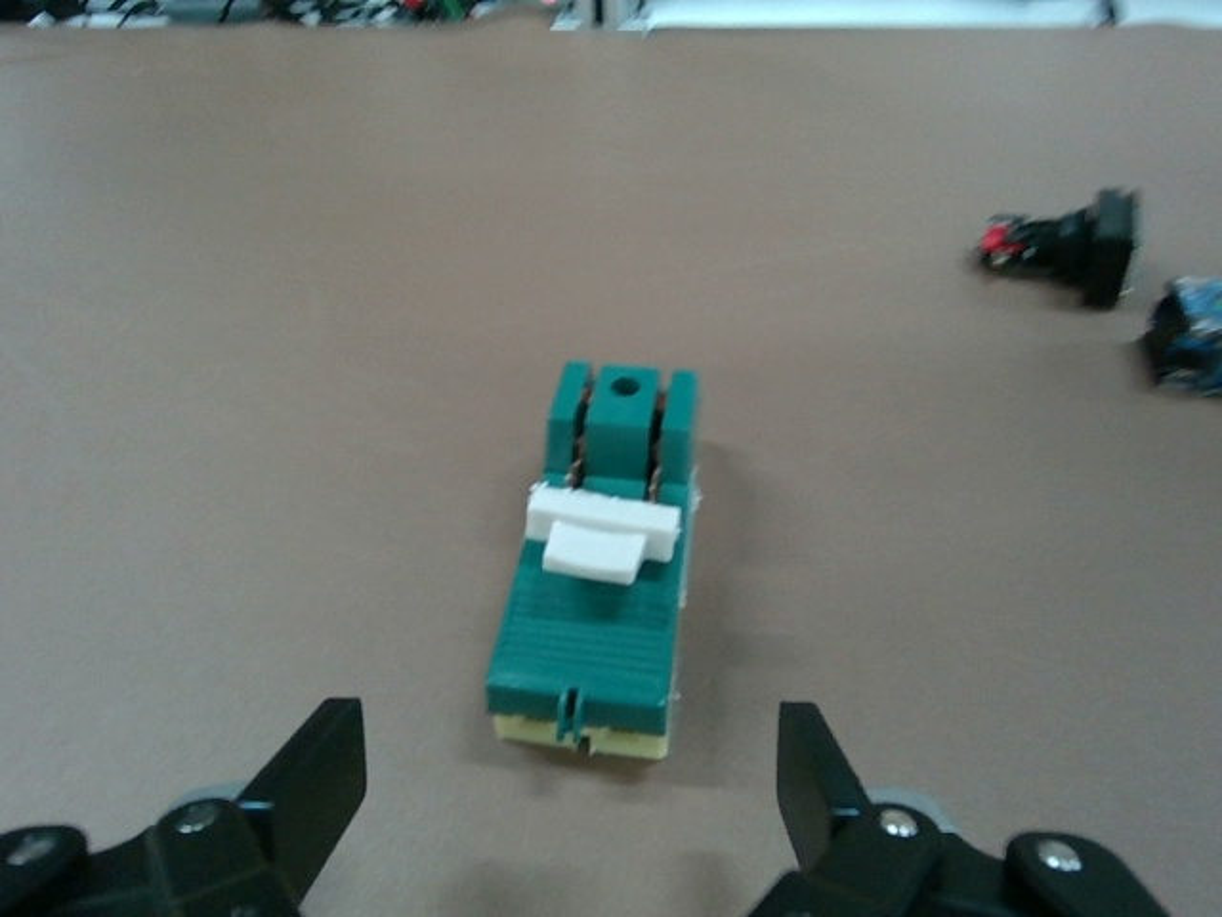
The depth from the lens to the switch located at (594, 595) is 18.6 cm.
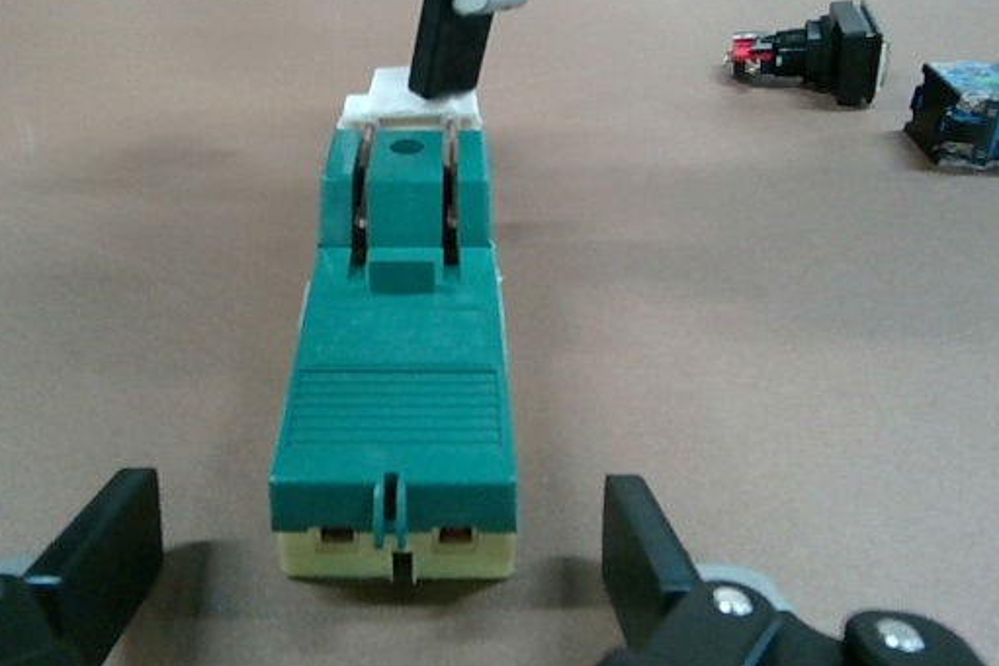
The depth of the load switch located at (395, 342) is 15.5 cm.
